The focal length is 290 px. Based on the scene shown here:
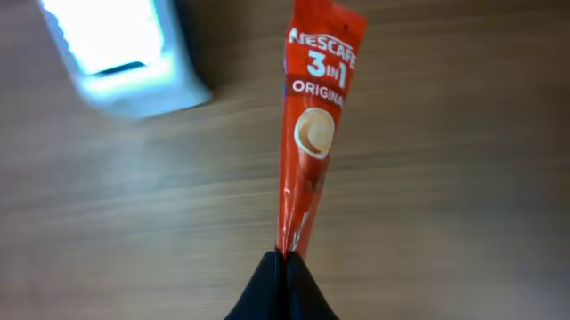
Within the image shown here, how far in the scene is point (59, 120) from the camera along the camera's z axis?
31.0 centimetres

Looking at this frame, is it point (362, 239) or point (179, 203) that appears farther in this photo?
point (179, 203)

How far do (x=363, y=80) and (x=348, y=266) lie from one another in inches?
6.64

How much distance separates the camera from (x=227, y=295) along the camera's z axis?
278 millimetres

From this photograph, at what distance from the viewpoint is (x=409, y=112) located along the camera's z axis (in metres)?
0.25

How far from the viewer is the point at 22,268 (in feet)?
1.04

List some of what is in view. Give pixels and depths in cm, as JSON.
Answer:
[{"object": "white barcode scanner", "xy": [125, 53], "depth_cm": 22.3}]

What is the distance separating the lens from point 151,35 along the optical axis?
217 millimetres

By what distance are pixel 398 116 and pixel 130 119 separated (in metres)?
0.26

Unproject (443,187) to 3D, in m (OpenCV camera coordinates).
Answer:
(0.140, 0.024, 0.248)

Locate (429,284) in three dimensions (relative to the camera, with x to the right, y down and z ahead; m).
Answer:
(0.128, 0.110, 0.249)

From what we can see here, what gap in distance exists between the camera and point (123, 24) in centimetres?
21.7

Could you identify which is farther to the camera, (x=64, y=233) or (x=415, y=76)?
(x=64, y=233)

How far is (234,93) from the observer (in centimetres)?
27.9

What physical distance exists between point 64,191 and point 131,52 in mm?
187

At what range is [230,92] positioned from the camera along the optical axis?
0.918 ft

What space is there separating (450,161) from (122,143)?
315 mm
